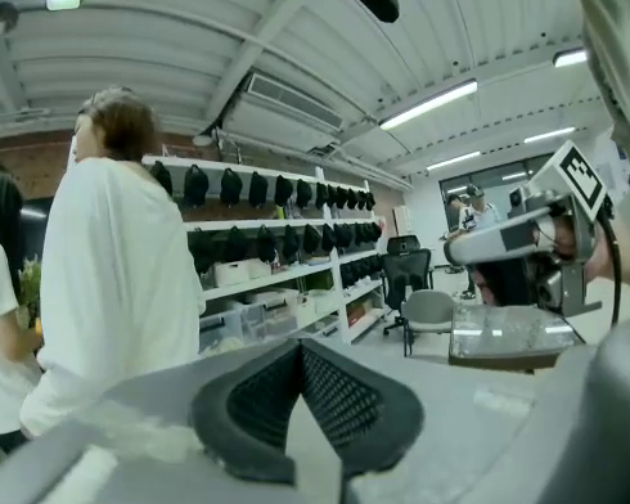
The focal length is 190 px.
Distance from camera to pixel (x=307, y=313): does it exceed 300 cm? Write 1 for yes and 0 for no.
0
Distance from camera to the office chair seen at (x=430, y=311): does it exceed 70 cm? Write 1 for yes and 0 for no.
1
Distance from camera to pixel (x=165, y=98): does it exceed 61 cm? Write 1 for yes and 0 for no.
1
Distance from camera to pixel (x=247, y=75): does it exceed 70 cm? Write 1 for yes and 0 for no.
1
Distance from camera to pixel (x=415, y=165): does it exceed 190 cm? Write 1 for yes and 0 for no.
1
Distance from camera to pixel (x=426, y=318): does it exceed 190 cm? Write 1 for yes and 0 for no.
0
